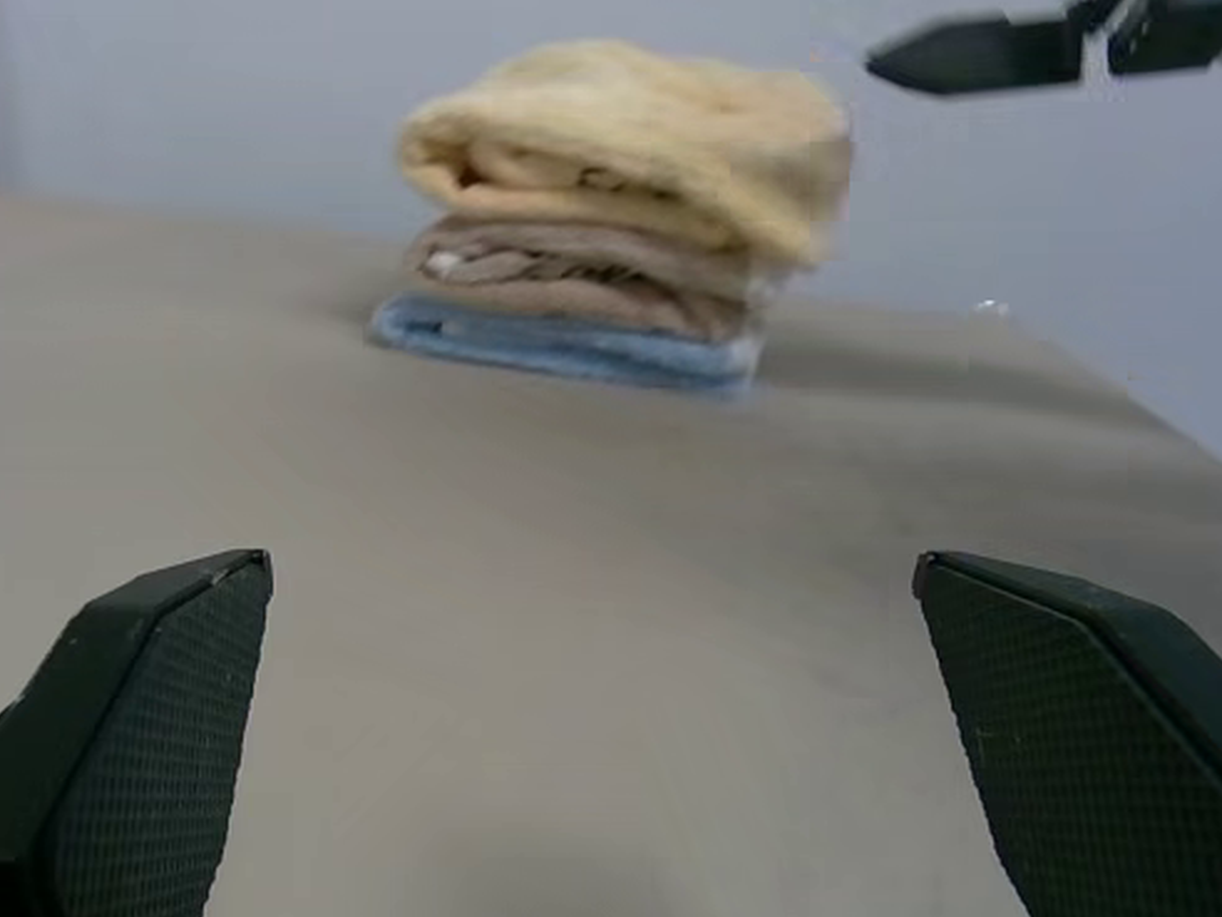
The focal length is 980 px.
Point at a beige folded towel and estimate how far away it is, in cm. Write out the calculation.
Location: (567, 267)
Opposite edges: (412, 249), (763, 299)
Size in pixels = √((763 - 412)² + (299 - 249)²) = 355 px
True size ≈ 14.3 cm
Depth = focal length × true size / size in pixels = 980 × 14.3 / 355 = 39.5 cm
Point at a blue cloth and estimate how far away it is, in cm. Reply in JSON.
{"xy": [552, 346], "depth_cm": 41.0}
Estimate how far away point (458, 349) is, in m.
0.415
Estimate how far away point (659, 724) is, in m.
0.197
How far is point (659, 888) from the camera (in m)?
0.154
